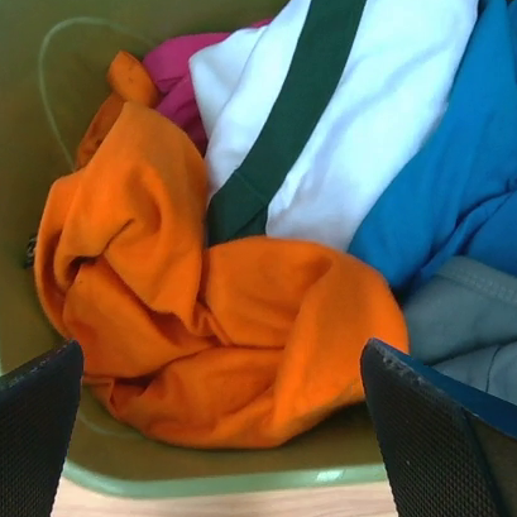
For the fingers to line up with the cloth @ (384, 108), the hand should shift 3.0 inches to the right.
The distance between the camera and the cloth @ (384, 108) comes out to 9.1 inches.
